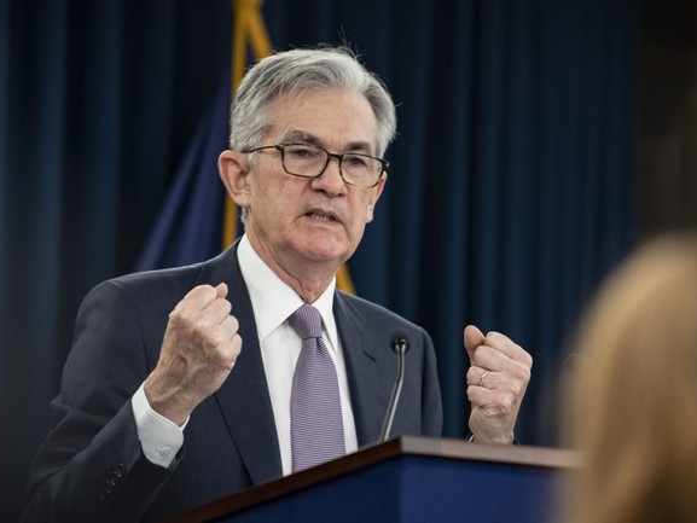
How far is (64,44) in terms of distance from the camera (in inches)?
352

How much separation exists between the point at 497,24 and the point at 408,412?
14.7ft

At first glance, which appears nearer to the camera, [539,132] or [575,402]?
[575,402]

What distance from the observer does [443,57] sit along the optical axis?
35.0 feet

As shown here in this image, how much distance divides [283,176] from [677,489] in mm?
4862

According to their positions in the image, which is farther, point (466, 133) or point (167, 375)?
point (466, 133)

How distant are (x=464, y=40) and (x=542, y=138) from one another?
0.61m

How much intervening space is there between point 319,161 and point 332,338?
1.44 feet

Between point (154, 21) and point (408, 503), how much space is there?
5.63m

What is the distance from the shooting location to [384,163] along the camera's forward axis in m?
6.81

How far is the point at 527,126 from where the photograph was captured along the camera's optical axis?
10.9m

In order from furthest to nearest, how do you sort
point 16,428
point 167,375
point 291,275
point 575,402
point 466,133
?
point 466,133 > point 16,428 > point 291,275 > point 167,375 > point 575,402

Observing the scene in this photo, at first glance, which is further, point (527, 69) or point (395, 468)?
point (527, 69)

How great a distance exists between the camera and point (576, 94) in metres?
11.2

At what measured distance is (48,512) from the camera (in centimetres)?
548

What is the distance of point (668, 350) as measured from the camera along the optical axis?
6.07 ft

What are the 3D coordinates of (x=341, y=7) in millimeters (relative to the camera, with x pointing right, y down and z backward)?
(-27, -950, -10281)

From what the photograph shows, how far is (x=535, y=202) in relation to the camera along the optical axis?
1095cm

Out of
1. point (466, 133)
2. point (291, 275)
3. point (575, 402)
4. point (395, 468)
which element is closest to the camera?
point (575, 402)

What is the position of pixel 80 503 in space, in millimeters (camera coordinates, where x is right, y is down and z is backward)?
(-519, 467, -5311)

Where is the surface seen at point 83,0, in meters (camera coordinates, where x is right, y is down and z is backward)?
(-0.89, -0.87, -9.20)

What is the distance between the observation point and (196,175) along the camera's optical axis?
9.19 metres

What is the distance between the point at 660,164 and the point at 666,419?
10.0 m
